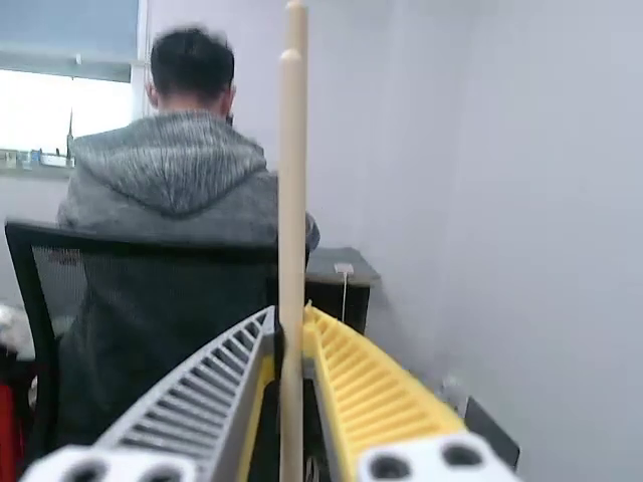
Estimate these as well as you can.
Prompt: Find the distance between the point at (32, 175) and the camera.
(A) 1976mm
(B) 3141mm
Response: (A)

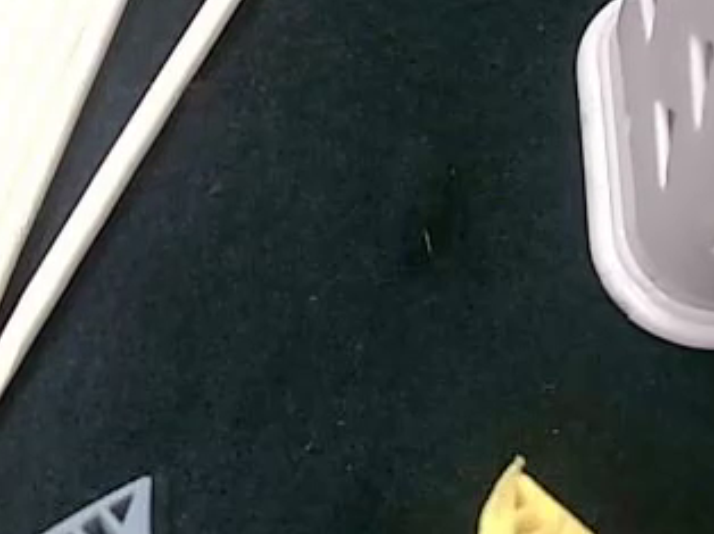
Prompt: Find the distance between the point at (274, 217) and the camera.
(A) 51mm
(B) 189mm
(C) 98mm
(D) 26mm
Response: (B)

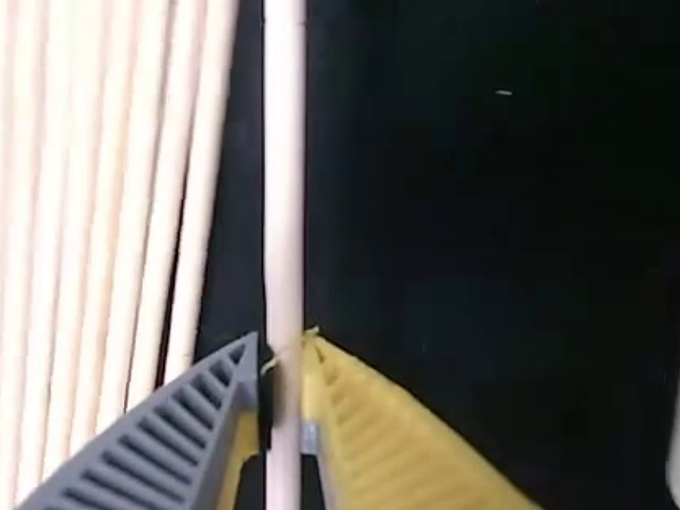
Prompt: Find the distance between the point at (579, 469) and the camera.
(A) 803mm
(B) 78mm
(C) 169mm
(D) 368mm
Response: (C)

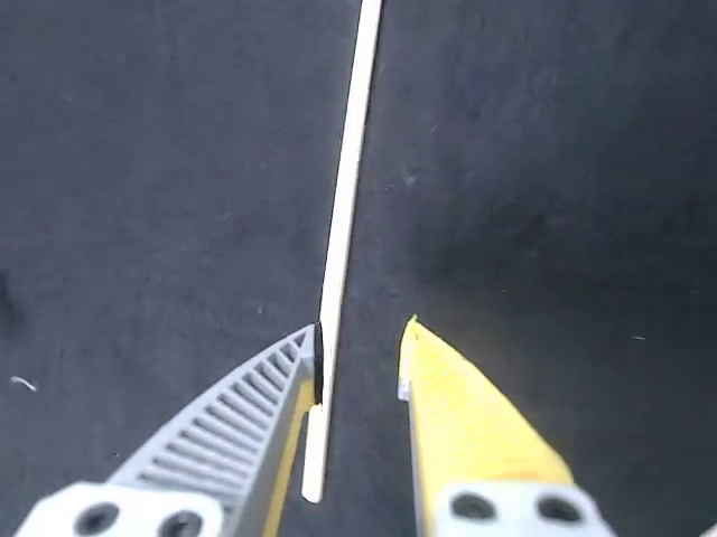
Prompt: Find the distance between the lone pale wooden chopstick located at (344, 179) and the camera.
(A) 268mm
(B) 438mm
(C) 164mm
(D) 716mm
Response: (C)

